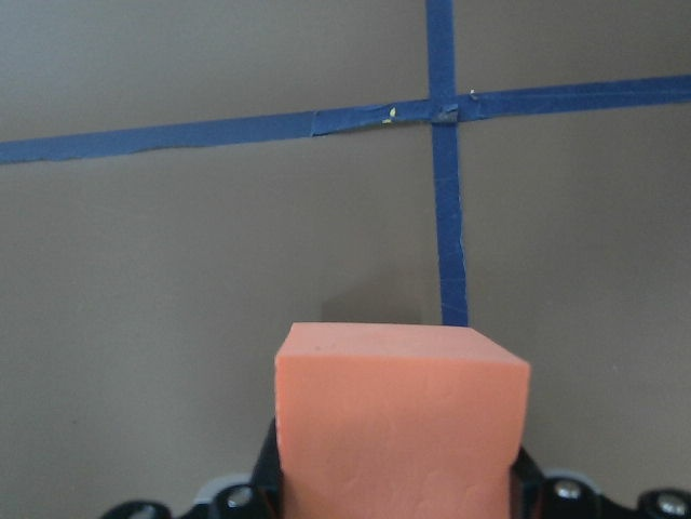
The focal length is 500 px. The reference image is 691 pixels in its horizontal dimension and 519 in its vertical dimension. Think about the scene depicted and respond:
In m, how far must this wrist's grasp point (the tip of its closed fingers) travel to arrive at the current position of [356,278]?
0.06

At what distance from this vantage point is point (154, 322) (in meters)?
0.20

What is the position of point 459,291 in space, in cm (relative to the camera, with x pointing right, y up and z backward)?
(4.3, -1.2, -19.2)

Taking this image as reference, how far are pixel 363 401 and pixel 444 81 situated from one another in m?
0.13

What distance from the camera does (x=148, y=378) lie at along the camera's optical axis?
203mm

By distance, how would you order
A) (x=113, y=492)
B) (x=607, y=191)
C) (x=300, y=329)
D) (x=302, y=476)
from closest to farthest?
(x=302, y=476) < (x=300, y=329) < (x=607, y=191) < (x=113, y=492)

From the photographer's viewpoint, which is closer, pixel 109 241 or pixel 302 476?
pixel 302 476

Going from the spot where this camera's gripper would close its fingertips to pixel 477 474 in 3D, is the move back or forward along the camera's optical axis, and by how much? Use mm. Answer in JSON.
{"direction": "back", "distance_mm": 38}

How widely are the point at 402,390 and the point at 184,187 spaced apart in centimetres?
12.5

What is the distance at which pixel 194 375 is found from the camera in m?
0.20

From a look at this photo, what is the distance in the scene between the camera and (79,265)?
8.01 inches

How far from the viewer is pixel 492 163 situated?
18.9 centimetres

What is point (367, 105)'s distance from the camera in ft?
0.63

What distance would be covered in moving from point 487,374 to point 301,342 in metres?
0.05

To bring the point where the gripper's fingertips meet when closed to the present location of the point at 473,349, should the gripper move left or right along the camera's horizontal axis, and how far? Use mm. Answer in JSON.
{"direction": "right", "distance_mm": 22}

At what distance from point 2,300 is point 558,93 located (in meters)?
0.24

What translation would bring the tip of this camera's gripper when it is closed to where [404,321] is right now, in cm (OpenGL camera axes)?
(1.0, 3.4, -3.4)

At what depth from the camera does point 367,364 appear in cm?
12.2

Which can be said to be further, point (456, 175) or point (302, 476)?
point (456, 175)

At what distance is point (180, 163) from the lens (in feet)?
0.65

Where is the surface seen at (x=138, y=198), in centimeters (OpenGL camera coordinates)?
(-8.3, 2.5, -20.0)

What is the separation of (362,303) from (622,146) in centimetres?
11.3

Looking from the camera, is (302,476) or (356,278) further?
(356,278)

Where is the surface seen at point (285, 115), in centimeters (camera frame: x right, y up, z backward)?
(-2.4, 5.6, -19.4)

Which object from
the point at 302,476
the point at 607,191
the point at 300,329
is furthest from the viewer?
the point at 607,191

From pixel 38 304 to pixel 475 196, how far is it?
0.595 ft

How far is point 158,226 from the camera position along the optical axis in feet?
0.66
